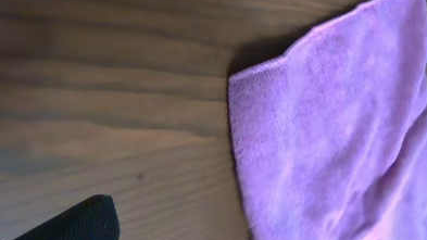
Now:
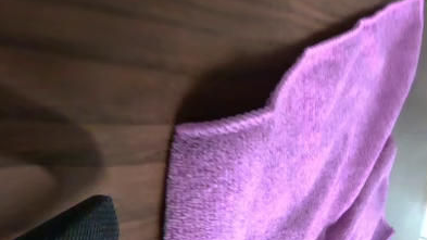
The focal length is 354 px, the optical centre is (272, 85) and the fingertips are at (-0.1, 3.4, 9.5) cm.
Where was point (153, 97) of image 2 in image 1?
[212, 60]
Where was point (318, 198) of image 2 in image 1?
[357, 146]
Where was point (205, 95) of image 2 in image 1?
[244, 60]
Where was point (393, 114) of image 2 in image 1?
[417, 79]
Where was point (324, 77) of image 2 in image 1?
[333, 47]
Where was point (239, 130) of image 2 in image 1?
[264, 70]
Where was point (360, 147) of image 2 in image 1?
[392, 109]
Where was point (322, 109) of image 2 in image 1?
[338, 71]
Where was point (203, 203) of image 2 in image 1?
[251, 118]
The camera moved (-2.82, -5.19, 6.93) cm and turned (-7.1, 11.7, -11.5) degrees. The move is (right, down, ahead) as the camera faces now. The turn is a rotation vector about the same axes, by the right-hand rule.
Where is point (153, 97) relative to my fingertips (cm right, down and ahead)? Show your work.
Match in image 1: (212, 60)
Lens distortion: small
Without the rotation = (212, 60) rotated by (7.1, -11.7, 11.5) degrees = (144, -7)
Parallax in y = -7 - 97 = -104 px
Pixels from centre = -7 - 85 = -92 px
Depth = (focal length × move down - pixels from centre × move ahead) / parallax = (354 × (-5.19) - (-92) × 6.93) / (-104) = (-1837.26 - (-637.56)) / (-104) = -1199.7 / (-104) = 11.5 cm
Right of the camera = (x - centre x) × depth / focal length = (153 - 272) × 11.5 / 354 = -3.9 cm
Down from the camera = (y - centre y) × depth / focal length = (97 - 85) × 11.5 / 354 = 0.4 cm
From the fingertips = (right, down, depth) - fingertips = (-3.9, 0.4, 11.5) - (-0.1, 3.4, 9.5) = (-3.8, -3.0, 2.0) cm
Between the fingers? no
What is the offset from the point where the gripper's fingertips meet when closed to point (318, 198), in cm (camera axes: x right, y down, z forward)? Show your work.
Match in image 1: (357, 146)
Lens distortion: small
Without the rotation = (357, 146) rotated by (7.1, -11.7, 11.5) degrees = (274, 109)
Parallax in y = 109 - 198 = -89 px
Pixels from centre = 109 - 85 = 24 px
Depth = (focal length × move down - pixels from centre × move ahead) / parallax = (354 × (-5.19) - 24 × 6.93) / (-89) = (-1837.26 - 166.32) / (-89) = -2003.58 / (-89) = 22.5 cm
Right of the camera = (x - centre x) × depth / focal length = (318 - 272) × 22.5 / 354 = 2.9 cm
Down from the camera = (y - centre y) × depth / focal length = (198 - 85) × 22.5 / 354 = 7.2 cm
From the fingertips = (right, down, depth) - fingertips = (2.9, 7.2, 22.5) - (-0.1, 3.4, 9.5) = (3.0, 3.8, 13.0) cm
Between the fingers? no
